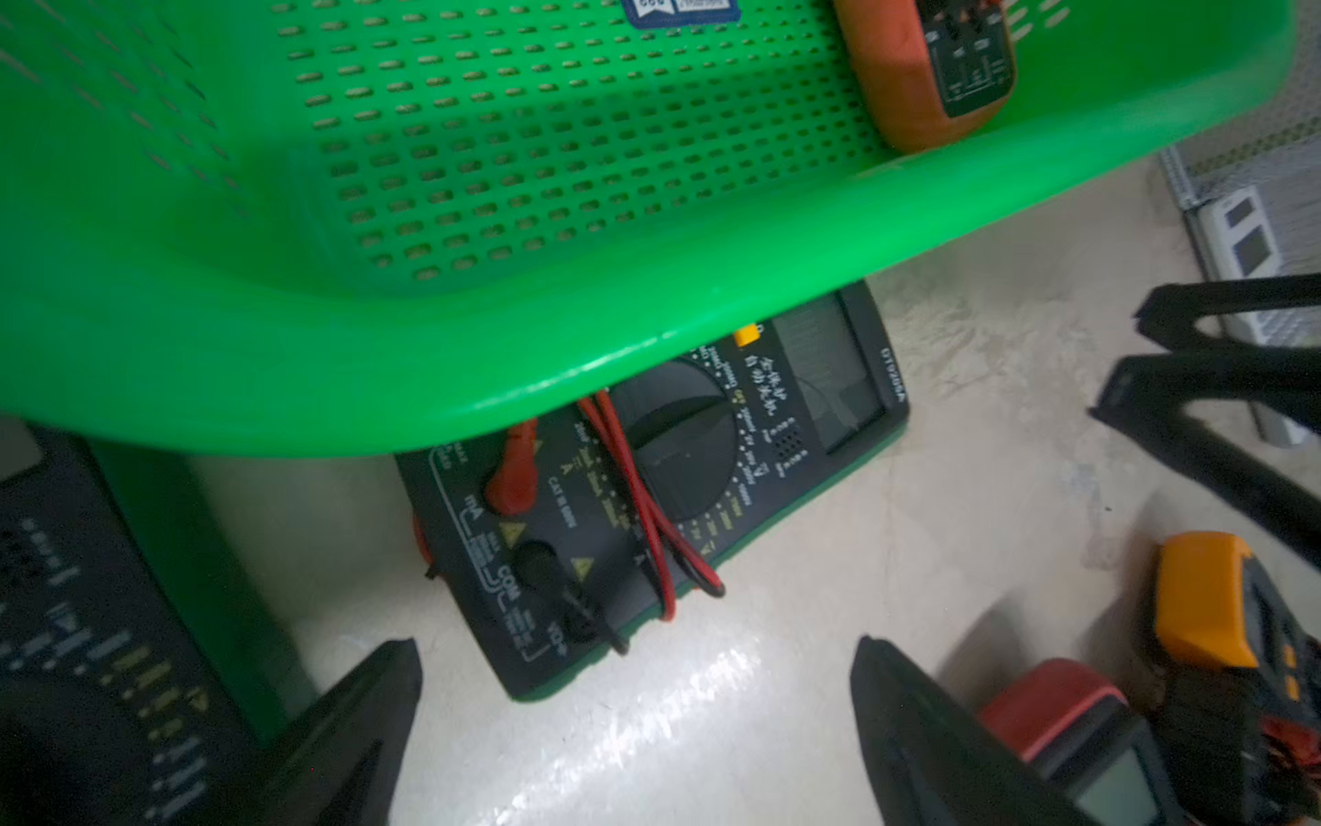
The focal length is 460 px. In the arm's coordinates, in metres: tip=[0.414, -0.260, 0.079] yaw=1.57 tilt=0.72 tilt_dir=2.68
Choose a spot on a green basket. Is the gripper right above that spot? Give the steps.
Green basket: pixel (360, 225)
Going straight down, the gripper lands at: (608, 632)
Offset right in the image: about -0.066 m
Offset up in the image: about 0.101 m
Image right, in the arm's axes = (cos(yaw), sin(yaw)) = (cos(1.57), sin(1.57)) = (0.001, 1.000)
Image up, in the arm's axes = (-sin(yaw), cos(yaw)) = (-1.000, 0.001)
Move = offset right * image right + offset up * image up = -0.066 * (0.001, 1.000) + 0.101 * (-1.000, 0.001) = (-0.101, -0.066) m
Target = tip + move = (0.414, -0.260) + (-0.101, -0.066) = (0.313, -0.326) m
Length of the move = sqrt((-0.101)^2 + (-0.066)^2) = 0.121 m
Lined up (within 0.02 m)? 0.121 >= 0.02, so no
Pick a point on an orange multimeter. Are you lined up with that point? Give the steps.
Orange multimeter: pixel (929, 49)
Going straight down, the gripper lands at: (608, 632)
Offset right in the image: about 0.125 m
Offset up in the image: about 0.188 m
Image right, in the arm's axes = (cos(yaw), sin(yaw)) = (cos(1.57), sin(1.57)) = (0.001, 1.000)
Image up, in the arm's axes = (-sin(yaw), cos(yaw)) = (-1.000, 0.001)
Move = offset right * image right + offset up * image up = 0.125 * (0.001, 1.000) + 0.188 * (-1.000, 0.001) = (-0.188, 0.125) m
Target = tip + move = (0.414, -0.260) + (-0.188, 0.125) = (0.226, -0.135) m
Length of the move = sqrt((-0.188)^2 + 0.125^2) = 0.226 m
Lined up (within 0.02 m)? 0.226 >= 0.02, so no
